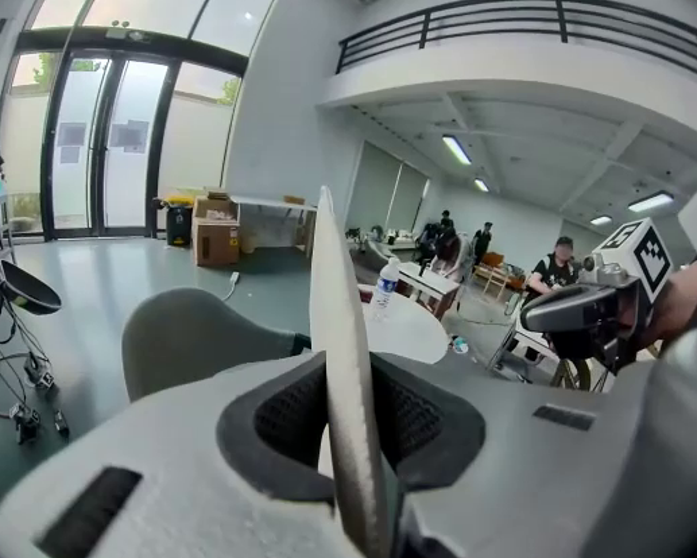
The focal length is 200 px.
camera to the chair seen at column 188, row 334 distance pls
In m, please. Looks like 0.39 m.
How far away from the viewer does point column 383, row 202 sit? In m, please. About 4.73 m.
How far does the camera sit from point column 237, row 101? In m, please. 1.90 m.
